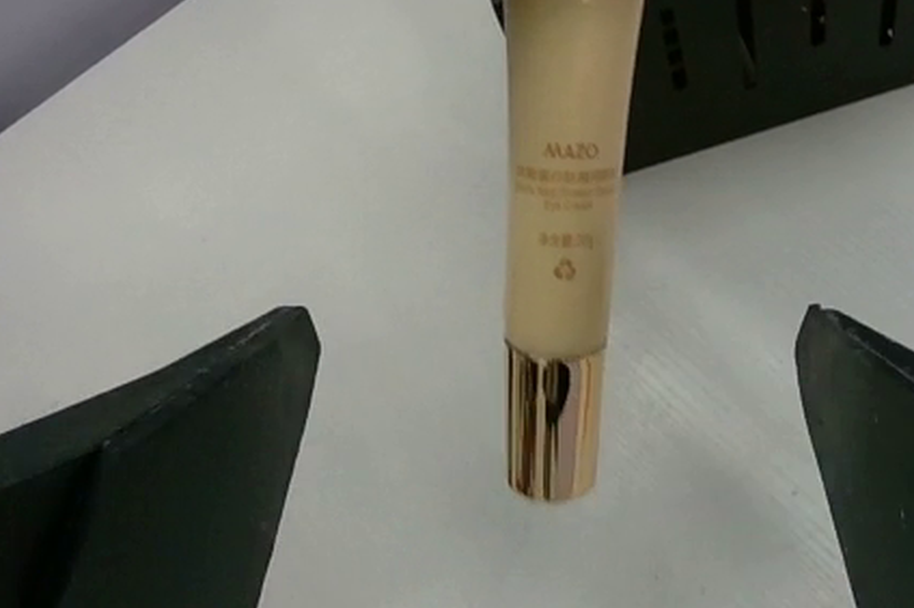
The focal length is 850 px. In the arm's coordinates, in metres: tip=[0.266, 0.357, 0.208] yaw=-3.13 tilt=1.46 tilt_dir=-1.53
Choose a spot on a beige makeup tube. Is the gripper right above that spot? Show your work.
Beige makeup tube: pixel (574, 11)
Spot straight below the gripper: (551, 326)
Error right in the picture ≈ 0.014 m
Error up in the picture ≈ 0.030 m
Picture right, in the arm's axes = (cos(yaw), sin(yaw)) = (cos(-3.13), sin(-3.13)) = (-1.000, -0.012)
Picture up, in the arm's axes = (-sin(yaw), cos(yaw)) = (0.012, -1.000)
Move = error right × picture right + error up × picture up = 0.014 × (-1.000, -0.012) + 0.030 × (0.012, -1.000) = (-0.014, -0.030) m
Goal = tip + move = (0.266, 0.357) + (-0.014, -0.030) = (0.252, 0.327) m
Distance to move = √((-0.014)² + (-0.030)²) = 0.033 m
Lined up (within 0.02 m)? 0.033 ≥ 0.02, so no
